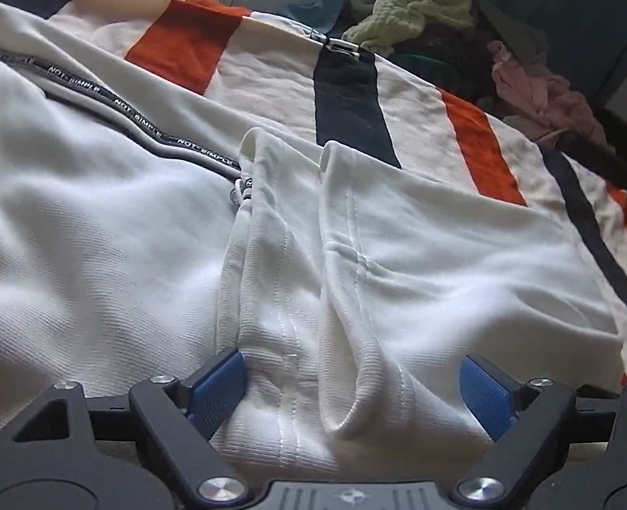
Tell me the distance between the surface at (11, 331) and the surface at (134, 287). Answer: 55 millimetres
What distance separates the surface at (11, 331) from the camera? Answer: 132 millimetres
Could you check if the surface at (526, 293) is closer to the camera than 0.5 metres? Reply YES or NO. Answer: YES
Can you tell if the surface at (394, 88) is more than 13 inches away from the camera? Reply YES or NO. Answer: YES
